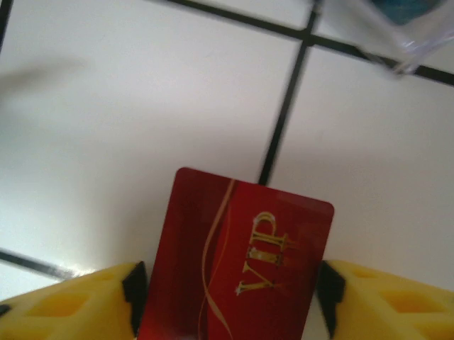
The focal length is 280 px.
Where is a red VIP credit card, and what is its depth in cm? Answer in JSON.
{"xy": [242, 244], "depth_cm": 9.1}
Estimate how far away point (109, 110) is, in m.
0.093
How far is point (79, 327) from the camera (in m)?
0.056
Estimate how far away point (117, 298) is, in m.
0.071
